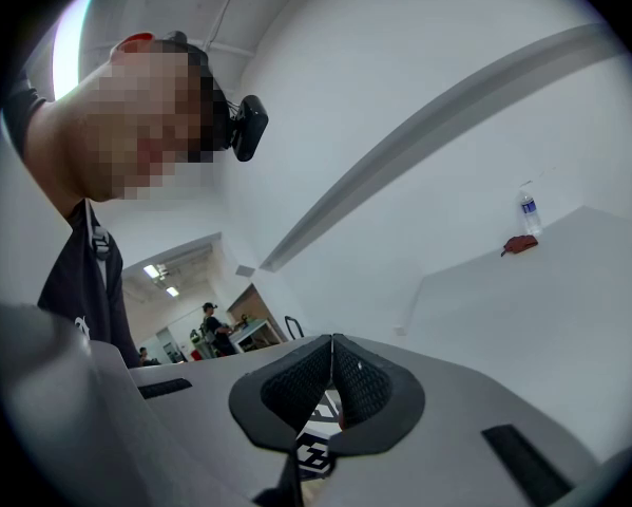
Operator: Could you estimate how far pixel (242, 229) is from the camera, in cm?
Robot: 152.7 cm
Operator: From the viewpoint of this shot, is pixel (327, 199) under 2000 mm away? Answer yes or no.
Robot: yes
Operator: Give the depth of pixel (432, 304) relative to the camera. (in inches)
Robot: 19.7 in
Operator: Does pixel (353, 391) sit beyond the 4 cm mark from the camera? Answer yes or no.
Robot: yes
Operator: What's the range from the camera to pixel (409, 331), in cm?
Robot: 46.0 cm
